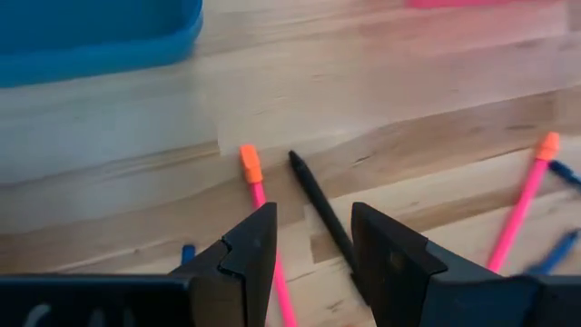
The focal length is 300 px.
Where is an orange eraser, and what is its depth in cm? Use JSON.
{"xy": [249, 153], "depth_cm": 19.1}
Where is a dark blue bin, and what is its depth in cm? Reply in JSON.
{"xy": [69, 39], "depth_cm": 16.4}
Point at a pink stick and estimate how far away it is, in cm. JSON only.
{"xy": [257, 190], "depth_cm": 19.6}
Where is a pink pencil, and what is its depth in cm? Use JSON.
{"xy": [547, 150], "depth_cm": 24.5}
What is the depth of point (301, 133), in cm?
20.0
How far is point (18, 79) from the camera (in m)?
0.161
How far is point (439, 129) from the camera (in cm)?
22.4
